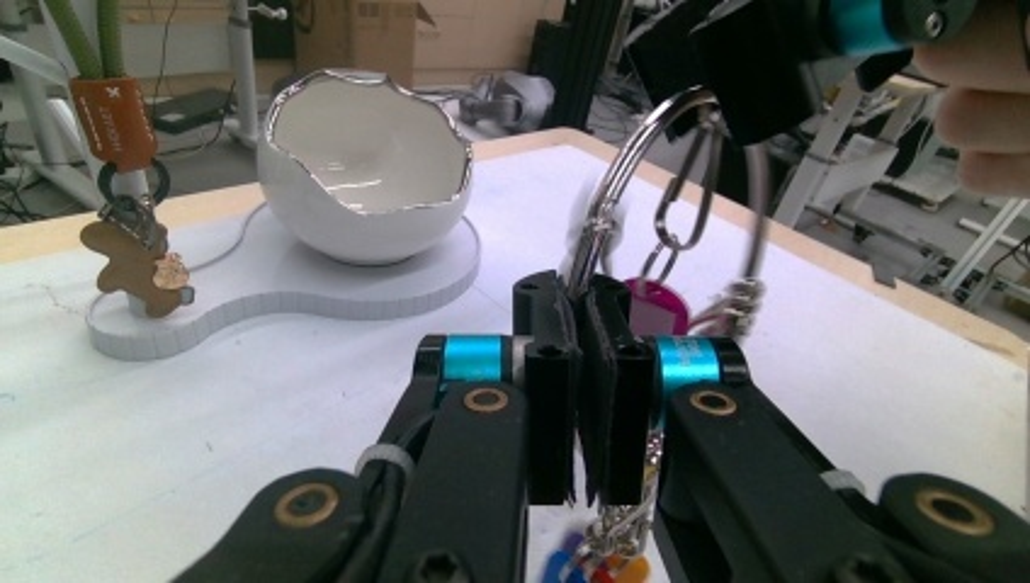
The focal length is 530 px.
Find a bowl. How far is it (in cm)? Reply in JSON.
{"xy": [363, 146], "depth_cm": 38.5}
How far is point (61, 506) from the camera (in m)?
0.21
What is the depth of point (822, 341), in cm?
41.0
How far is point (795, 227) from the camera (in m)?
1.98
